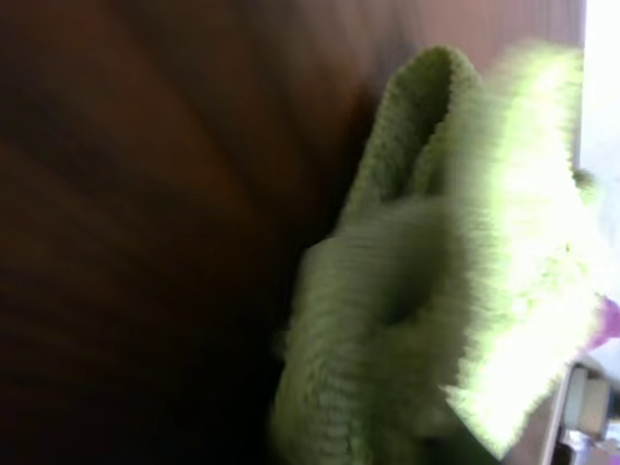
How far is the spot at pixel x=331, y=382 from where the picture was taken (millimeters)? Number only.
79
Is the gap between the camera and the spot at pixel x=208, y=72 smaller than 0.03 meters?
No.
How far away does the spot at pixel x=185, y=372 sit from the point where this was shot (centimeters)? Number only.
7.6
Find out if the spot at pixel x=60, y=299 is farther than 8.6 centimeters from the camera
No.
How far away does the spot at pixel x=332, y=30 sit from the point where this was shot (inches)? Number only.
3.5
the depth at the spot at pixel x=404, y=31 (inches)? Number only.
4.4
